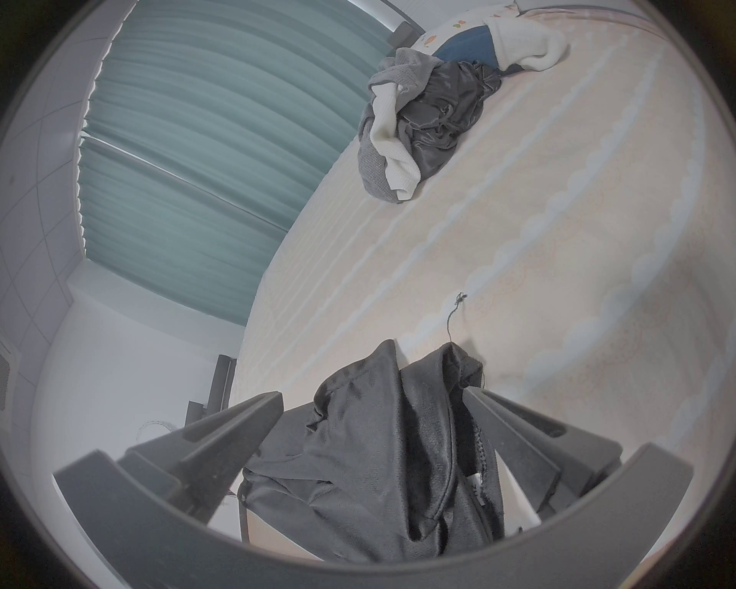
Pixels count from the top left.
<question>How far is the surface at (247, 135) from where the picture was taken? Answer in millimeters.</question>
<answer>Roughly 1032 mm.</answer>
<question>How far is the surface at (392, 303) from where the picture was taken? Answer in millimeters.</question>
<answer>Roughly 208 mm.</answer>
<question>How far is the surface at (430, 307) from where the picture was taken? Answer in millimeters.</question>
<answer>Roughly 168 mm.</answer>
